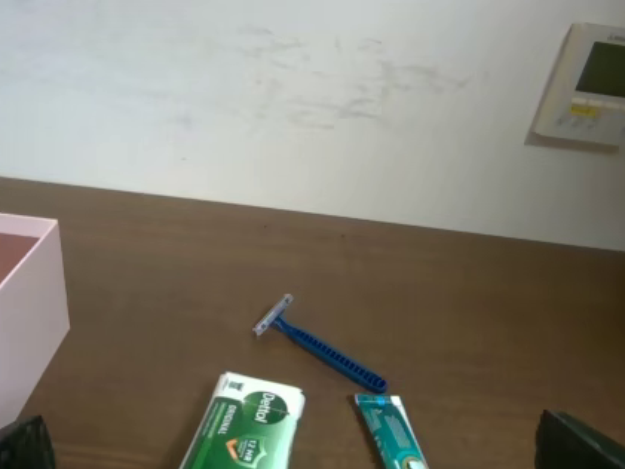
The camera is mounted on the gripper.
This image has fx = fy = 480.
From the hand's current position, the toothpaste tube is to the right.
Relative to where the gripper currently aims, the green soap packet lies 2 cm left and 13 cm down.
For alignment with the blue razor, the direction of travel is right.
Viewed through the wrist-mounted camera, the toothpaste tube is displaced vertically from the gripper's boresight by 16 cm down.
